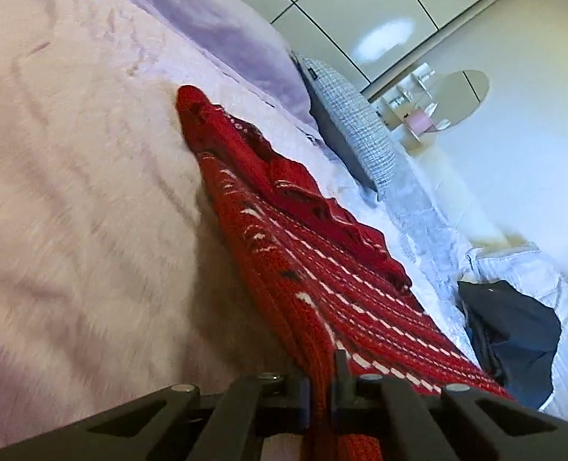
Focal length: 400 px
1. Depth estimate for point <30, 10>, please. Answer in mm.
roughly 366 millimeters
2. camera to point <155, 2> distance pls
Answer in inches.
roughly 25.5 inches
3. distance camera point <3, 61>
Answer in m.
roughly 0.257 meters
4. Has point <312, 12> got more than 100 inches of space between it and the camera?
no
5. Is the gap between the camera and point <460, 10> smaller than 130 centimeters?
no
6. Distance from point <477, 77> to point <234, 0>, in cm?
roughly 182.2 centimeters
